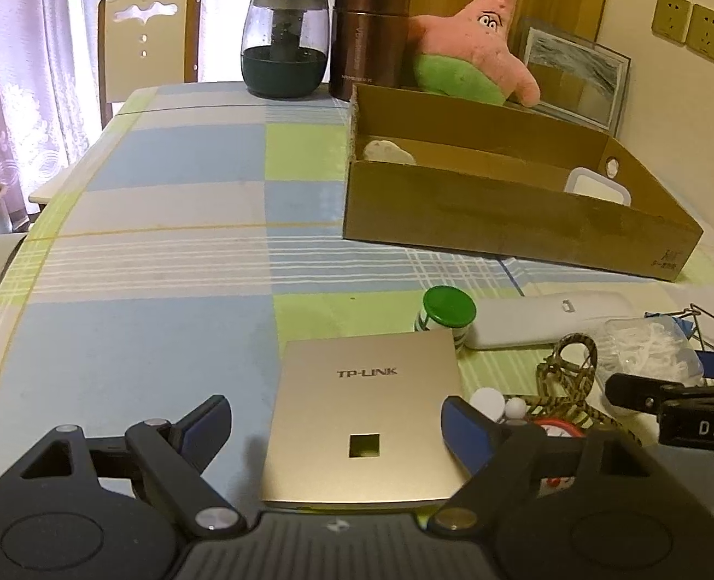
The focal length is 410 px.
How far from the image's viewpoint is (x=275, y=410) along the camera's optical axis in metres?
0.18

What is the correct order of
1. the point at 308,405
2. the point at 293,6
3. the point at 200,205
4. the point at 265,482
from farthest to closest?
the point at 293,6 → the point at 200,205 → the point at 308,405 → the point at 265,482

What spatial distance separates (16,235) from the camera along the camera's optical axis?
0.69 m

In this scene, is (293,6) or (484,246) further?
(293,6)

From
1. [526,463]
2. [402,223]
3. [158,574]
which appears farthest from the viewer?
[402,223]

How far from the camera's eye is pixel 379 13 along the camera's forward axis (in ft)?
1.51

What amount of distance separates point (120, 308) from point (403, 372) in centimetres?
17.1

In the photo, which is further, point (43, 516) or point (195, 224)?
point (195, 224)

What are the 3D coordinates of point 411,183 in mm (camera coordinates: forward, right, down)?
(262, 36, -70)

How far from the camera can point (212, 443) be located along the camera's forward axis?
0.385ft

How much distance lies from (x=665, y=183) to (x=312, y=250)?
25.04 inches

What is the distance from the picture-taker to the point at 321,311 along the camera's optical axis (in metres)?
0.24

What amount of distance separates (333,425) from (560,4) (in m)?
0.81

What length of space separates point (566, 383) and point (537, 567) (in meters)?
0.18

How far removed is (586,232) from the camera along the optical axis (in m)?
0.28

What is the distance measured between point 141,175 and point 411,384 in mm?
312

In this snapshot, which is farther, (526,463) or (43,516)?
(526,463)

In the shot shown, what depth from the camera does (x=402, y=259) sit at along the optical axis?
0.952 feet

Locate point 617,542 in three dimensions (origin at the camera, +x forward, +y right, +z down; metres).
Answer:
(0.046, 0.043, 0.040)

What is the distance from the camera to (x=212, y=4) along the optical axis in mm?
1084

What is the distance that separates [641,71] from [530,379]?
69.0cm

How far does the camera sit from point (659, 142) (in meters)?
0.53

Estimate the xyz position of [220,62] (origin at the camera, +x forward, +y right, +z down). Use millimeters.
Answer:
(1068, -410, -707)
